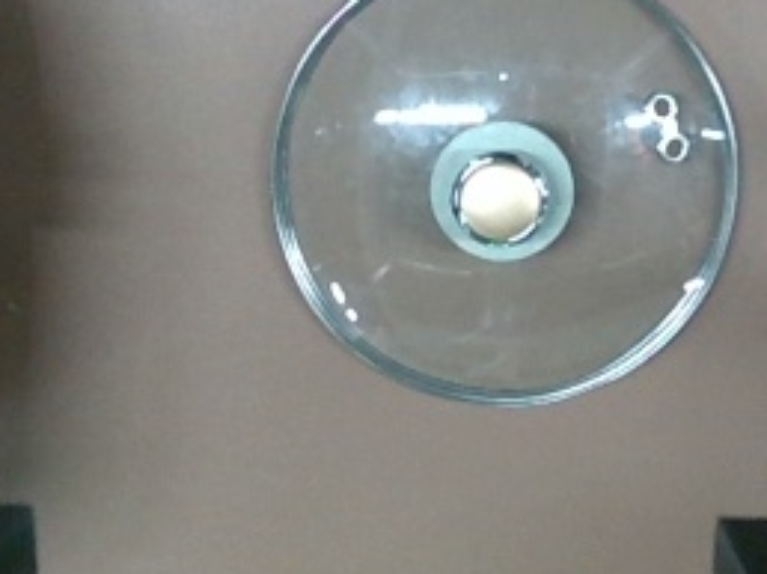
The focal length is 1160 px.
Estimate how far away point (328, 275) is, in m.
0.616
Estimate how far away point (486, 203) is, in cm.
54.6
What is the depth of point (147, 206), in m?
0.620
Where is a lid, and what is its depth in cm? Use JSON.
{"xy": [509, 144], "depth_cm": 56.0}
